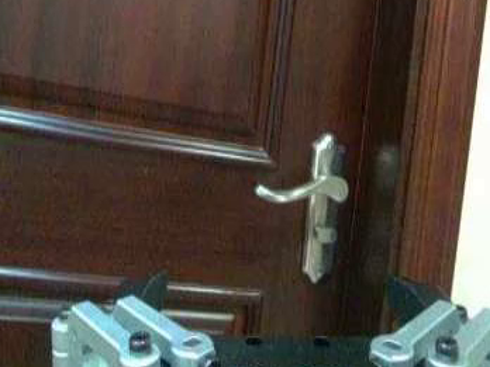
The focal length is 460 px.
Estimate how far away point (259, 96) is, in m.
0.57
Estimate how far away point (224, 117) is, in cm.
56.7
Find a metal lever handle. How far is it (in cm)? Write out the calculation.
Pixel: (330, 184)
Edge pixels: (255, 190), (348, 188)
Size in pixels = √((348 − 255)² + (190 − 188)²) = 93 px
Actual size ≈ 11.5 cm
Distance from the camera = focal length × actual size ÷ size in pixels = 460 × 11.5 ÷ 93 = 56.9 cm
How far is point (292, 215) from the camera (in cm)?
59.0
